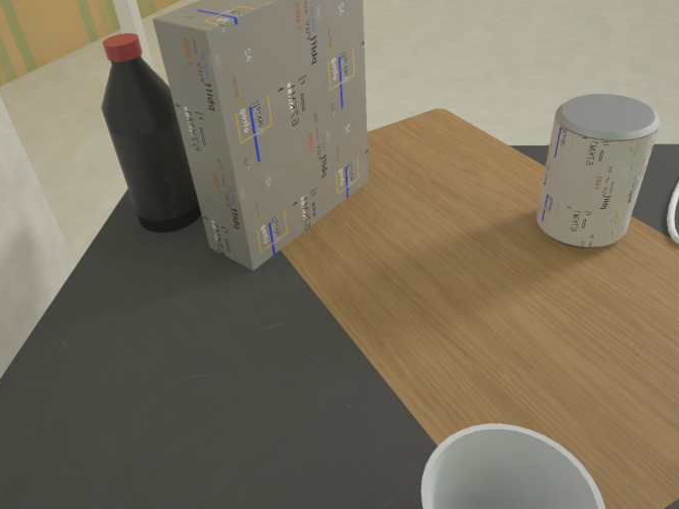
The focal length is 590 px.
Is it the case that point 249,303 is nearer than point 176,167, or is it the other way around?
point 249,303

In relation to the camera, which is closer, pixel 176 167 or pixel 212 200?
pixel 212 200

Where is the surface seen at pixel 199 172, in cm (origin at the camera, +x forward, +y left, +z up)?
(48.9, 11.7, 6.9)

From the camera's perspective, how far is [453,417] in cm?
39.6

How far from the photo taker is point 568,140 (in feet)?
1.54

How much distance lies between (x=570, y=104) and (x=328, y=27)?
0.20 meters

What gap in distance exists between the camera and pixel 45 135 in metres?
2.43

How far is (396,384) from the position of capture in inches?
16.50

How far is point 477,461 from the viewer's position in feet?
1.01

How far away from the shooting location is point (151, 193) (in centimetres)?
54.5

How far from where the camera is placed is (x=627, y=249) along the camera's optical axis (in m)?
0.52

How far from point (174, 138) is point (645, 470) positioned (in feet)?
1.43

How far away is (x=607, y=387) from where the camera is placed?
40.9 centimetres

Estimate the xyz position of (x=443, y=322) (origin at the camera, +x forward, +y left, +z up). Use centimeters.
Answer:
(46.2, -7.9, -5.2)

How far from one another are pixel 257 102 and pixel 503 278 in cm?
24.4

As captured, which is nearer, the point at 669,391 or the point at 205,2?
the point at 669,391

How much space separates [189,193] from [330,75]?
6.97 inches
